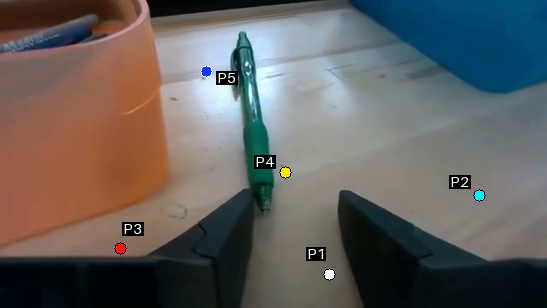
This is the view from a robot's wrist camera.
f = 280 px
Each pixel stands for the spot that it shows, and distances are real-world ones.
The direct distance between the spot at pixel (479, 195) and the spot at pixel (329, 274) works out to 8 centimetres.
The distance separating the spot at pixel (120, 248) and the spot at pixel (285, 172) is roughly 7 centimetres.
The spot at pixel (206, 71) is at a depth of 17 centimetres.
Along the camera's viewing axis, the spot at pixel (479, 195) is 12 centimetres out.
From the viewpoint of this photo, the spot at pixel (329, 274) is 10 centimetres away.
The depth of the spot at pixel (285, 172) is 12 centimetres.
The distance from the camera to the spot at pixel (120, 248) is 10 centimetres.
